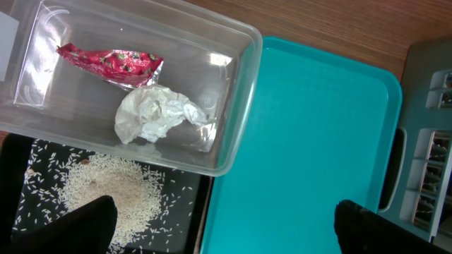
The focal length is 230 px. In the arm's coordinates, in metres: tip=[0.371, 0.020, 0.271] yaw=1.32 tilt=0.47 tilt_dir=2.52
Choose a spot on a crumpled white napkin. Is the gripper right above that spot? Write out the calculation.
Crumpled white napkin: at (159, 113)
Going straight down, the gripper lands at: (194, 145)
Offset right in the image ≈ -0.052 m
Offset up in the image ≈ 0.049 m
Image right, in the arm's axes = (cos(yaw), sin(yaw)) = (cos(1.32), sin(1.32)) = (0.248, 0.969)
Image up, in the arm's axes = (-sin(yaw), cos(yaw)) = (-0.969, 0.248)
Move = offset right × image right + offset up × image up = -0.052 × (0.248, 0.969) + 0.049 × (-0.969, 0.248) = (-0.060, -0.038) m
New position = tip + move = (0.371, 0.020) + (-0.060, -0.038) = (0.311, -0.018) m
Distance to move = √((-0.060)² + (-0.038)²) = 0.071 m
Lined up (within 0.02 m)? 0.071 ≥ 0.02, so no
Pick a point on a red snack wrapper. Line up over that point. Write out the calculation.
Red snack wrapper: at (109, 62)
Going straight down, the gripper lands at: (194, 145)
Offset right in the image ≈ -0.118 m
Offset up in the image ≈ 0.118 m
Image right, in the arm's axes = (cos(yaw), sin(yaw)) = (cos(1.32), sin(1.32)) = (0.248, 0.969)
Image up, in the arm's axes = (-sin(yaw), cos(yaw)) = (-0.969, 0.248)
Move = offset right × image right + offset up × image up = -0.118 × (0.248, 0.969) + 0.118 × (-0.969, 0.248) = (-0.144, -0.085) m
New position = tip + move = (0.371, 0.020) + (-0.144, -0.085) = (0.227, -0.065) m
Distance to move = √((-0.144)² + (-0.085)²) = 0.167 m
Lined up already (within 0.02 m)? 0.167 ≥ 0.02, so no
